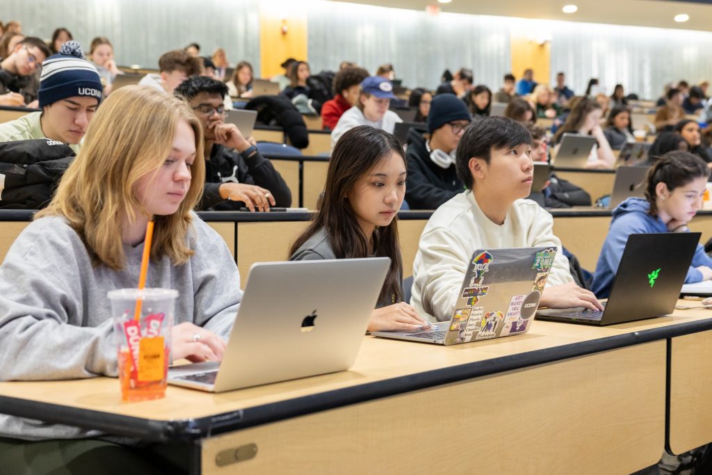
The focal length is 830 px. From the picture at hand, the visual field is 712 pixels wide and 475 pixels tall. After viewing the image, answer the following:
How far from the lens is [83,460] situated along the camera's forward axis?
1.23m

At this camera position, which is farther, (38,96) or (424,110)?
(424,110)

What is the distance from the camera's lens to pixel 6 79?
544cm

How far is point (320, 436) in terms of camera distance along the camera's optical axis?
1199 mm

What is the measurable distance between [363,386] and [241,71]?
28.0 feet

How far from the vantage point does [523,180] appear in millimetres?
2377

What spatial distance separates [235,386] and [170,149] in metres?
0.48

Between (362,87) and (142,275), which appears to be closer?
(142,275)

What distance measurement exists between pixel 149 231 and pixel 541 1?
41.1ft

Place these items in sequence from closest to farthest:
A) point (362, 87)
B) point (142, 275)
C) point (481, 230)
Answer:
point (142, 275)
point (481, 230)
point (362, 87)

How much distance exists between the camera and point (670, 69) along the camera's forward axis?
1623 centimetres

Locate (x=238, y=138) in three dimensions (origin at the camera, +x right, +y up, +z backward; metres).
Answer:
(-0.48, 0.40, -3.38)

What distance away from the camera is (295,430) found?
1.17m

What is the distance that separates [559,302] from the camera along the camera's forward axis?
6.82 ft

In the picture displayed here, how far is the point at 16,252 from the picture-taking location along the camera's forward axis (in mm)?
1383

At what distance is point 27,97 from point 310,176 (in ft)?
7.98

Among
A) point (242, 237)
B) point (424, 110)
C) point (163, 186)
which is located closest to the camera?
point (163, 186)

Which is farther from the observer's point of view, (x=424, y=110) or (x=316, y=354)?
(x=424, y=110)

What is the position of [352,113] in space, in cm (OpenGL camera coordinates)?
(-2, 81, -538)

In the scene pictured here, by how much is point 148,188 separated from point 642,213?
2081mm

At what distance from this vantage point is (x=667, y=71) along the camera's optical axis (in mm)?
16250

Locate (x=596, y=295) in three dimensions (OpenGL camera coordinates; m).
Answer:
(0.87, -0.21, -3.00)

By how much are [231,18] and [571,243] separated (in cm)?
1014
